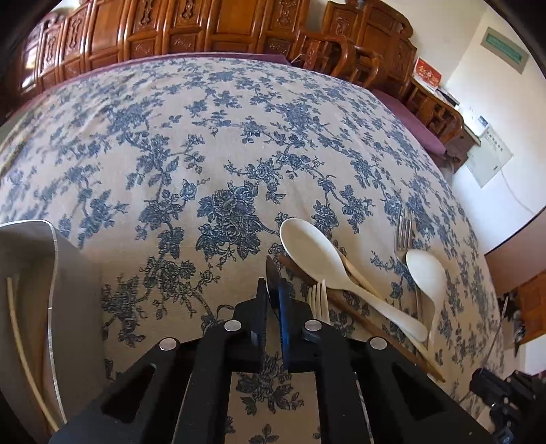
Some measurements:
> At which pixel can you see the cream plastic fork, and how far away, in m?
(x=319, y=301), 0.129 metres
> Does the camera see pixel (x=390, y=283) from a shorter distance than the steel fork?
Yep
